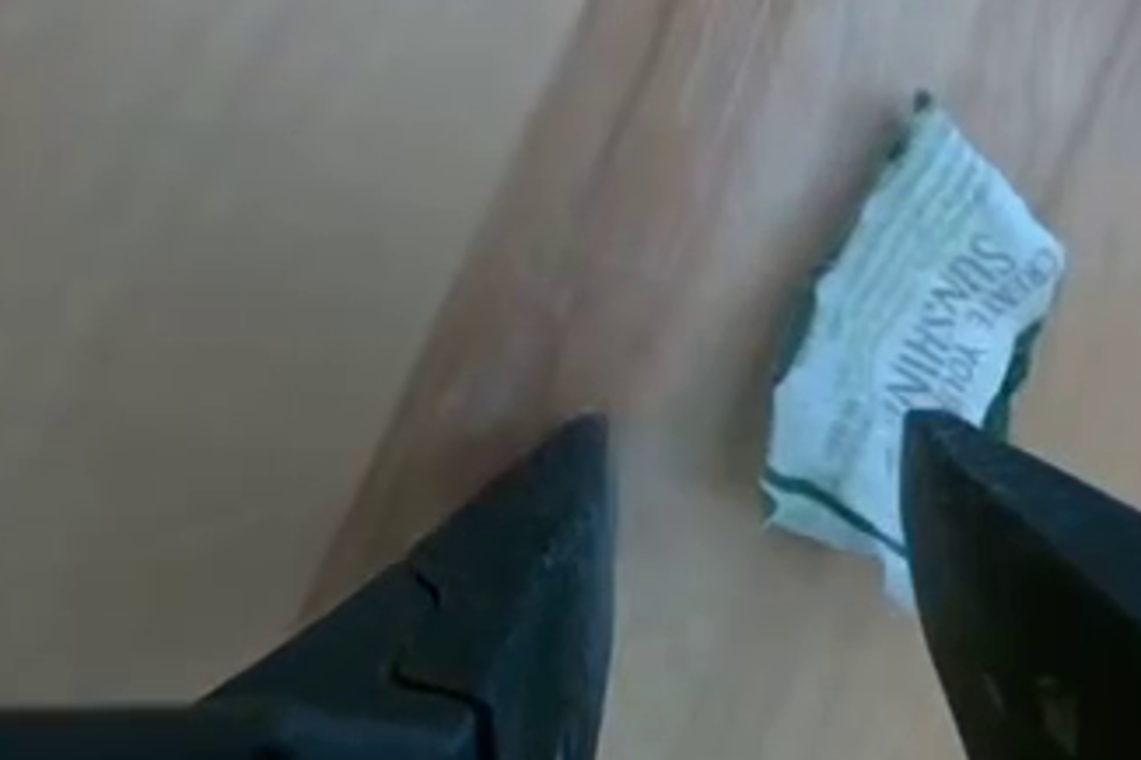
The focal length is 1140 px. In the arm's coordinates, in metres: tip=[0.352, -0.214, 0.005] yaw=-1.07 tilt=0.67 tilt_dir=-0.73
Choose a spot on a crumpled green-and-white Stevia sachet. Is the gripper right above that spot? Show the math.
Crumpled green-and-white Stevia sachet: pixel (922, 351)
Going straight down, the gripper lands at: (747, 447)
Offset right in the image ≈ 0.019 m
Offset up in the image ≈ 0.008 m
Image right, in the arm's axes = (cos(yaw), sin(yaw)) = (cos(-1.07), sin(-1.07)) = (0.480, -0.877)
Image up, in the arm's axes = (-sin(yaw), cos(yaw)) = (0.877, 0.480)
Move = offset right × image right + offset up × image up = 0.019 × (0.480, -0.877) + 0.008 × (0.877, 0.480) = (0.016, -0.013) m
Goal = tip + move = (0.352, -0.214) + (0.016, -0.013) = (0.368, -0.227) m
Length of the move = √(0.016² + (-0.013)²) = 0.021 m
Lined up (within 0.02 m)? 0.021 ≥ 0.02, so no
